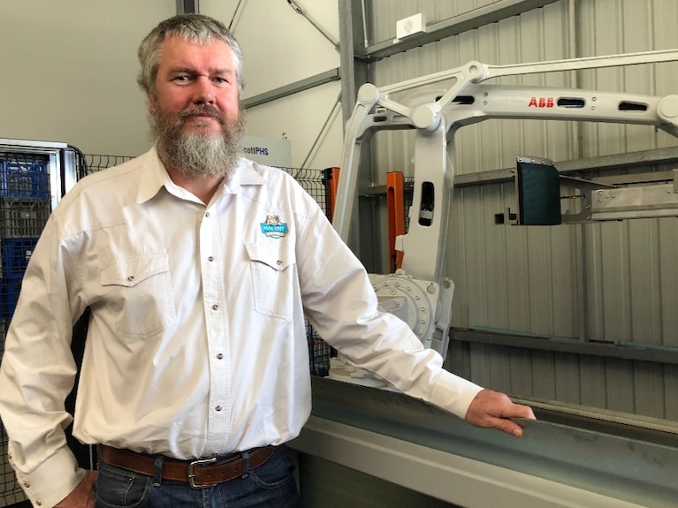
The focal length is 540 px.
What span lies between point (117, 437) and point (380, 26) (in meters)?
3.53

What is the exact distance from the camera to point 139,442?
42.9 inches

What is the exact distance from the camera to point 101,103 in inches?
187

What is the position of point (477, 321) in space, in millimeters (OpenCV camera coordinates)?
(905, 438, 3562)

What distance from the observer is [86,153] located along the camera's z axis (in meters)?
4.68

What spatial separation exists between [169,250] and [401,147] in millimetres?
2951

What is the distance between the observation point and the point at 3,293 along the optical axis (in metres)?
2.13

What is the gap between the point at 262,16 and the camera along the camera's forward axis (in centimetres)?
475

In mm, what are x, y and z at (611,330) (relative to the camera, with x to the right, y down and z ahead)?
(1479, 418, 2976)

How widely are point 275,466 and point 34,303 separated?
64 cm

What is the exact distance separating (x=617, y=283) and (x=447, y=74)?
1.51m

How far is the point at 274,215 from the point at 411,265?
1267mm

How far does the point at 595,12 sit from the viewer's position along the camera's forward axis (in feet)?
9.67

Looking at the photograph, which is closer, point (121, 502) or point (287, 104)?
point (121, 502)

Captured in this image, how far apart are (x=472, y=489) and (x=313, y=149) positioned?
3607 millimetres

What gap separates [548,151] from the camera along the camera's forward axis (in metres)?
3.14

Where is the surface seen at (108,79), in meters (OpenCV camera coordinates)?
(-2.04, -1.55, 4.79)

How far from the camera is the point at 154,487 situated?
1106 millimetres

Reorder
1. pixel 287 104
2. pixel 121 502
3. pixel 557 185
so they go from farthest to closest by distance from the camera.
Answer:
pixel 287 104 → pixel 557 185 → pixel 121 502

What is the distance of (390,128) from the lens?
8.68 ft

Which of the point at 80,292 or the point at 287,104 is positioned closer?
the point at 80,292

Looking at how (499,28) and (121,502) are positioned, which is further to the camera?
(499,28)

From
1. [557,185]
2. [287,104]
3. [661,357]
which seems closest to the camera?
[557,185]
